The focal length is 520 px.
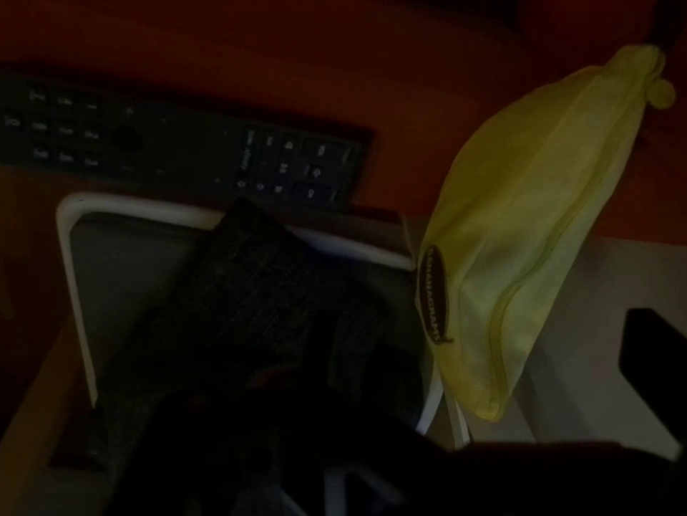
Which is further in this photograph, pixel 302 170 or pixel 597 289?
pixel 597 289

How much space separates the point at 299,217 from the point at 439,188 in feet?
0.898

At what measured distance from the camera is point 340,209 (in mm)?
278

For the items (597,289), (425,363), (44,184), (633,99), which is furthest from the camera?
(44,184)

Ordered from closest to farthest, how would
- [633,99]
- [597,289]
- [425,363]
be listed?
[633,99]
[597,289]
[425,363]

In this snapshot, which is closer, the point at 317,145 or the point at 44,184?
the point at 317,145

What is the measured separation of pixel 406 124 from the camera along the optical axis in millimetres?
268

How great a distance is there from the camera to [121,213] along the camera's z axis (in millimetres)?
535

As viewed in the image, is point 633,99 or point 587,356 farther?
point 587,356

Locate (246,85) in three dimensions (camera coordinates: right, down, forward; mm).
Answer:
(-45, -80, 249)

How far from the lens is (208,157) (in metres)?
0.246

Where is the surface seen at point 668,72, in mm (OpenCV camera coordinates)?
(173, -99, 267)

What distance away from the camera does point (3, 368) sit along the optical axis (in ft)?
4.482

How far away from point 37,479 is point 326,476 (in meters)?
0.844

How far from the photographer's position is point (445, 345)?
0.865ft

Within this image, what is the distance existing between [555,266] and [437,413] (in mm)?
419

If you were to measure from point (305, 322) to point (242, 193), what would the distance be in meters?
0.285

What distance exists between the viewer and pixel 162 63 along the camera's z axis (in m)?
0.241

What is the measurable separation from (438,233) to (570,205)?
6.4 cm

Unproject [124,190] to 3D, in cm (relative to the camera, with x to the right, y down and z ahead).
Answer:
(-21.6, -6.7, 54.1)

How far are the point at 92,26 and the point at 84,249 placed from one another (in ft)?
1.172

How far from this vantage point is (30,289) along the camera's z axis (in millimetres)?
1199

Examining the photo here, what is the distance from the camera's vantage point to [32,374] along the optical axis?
4.532 feet
